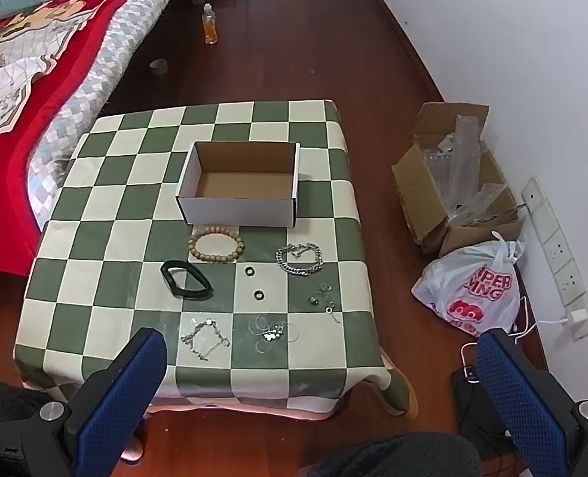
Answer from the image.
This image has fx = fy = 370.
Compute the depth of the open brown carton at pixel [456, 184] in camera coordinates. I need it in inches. Roughly 42.0in.
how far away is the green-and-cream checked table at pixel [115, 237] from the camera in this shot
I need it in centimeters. Depth: 58.0cm.
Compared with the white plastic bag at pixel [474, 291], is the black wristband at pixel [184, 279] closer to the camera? yep
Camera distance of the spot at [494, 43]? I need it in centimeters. Roughly 92.4cm.
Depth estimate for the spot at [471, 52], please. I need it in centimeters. Close to 108.6cm.
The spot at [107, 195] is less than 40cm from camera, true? nope
